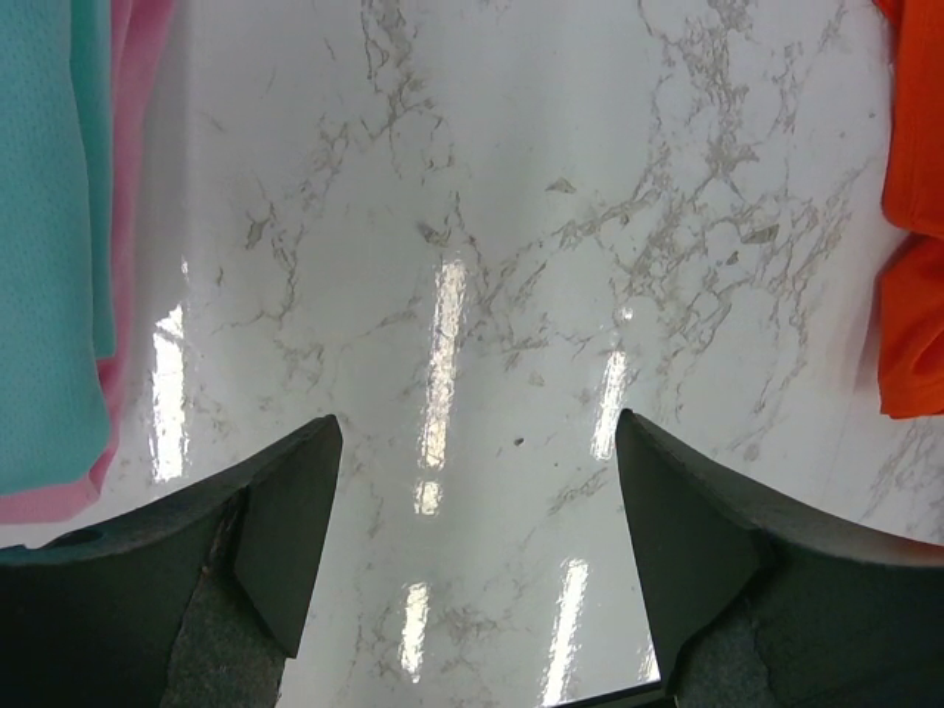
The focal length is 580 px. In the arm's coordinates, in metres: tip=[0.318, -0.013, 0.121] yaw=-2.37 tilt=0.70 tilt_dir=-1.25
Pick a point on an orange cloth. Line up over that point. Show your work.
Orange cloth: at (912, 199)
Spot straight below the gripper: (387, 337)
Gap right in the picture ≈ 0.293 m
Gap up in the picture ≈ 0.056 m
Picture right, in the arm's axes = (cos(yaw), sin(yaw)) = (cos(-2.37), sin(-2.37)) = (-0.717, -0.697)
Picture up, in the arm's axes = (-sin(yaw), cos(yaw)) = (0.697, -0.717)
Move = gap right · picture right + gap up · picture up = 0.293 · (-0.717, -0.697) + 0.056 · (0.697, -0.717) = (-0.171, -0.244) m
Goal = tip + move = (0.318, -0.013) + (-0.171, -0.244) = (0.147, -0.257) m
Length of the move = √((-0.171)² + (-0.244)²) = 0.298 m
Lined up already (within 0.02 m)? 0.298 ≥ 0.02, so no
